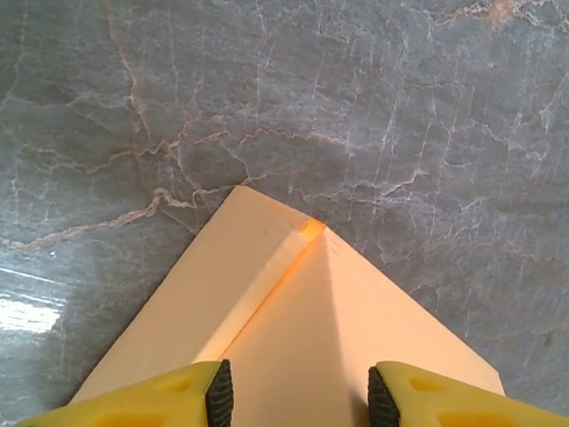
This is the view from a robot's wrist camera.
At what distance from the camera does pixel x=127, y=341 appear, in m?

About 0.143 m.

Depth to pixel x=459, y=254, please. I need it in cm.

22.5 cm from the camera.

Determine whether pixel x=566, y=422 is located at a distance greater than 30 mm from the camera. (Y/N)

Y.

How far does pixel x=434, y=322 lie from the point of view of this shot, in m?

Looks like 0.170 m.

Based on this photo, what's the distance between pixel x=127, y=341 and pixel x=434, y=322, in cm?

About 10.9 cm.

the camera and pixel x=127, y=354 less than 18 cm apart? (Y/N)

Y.

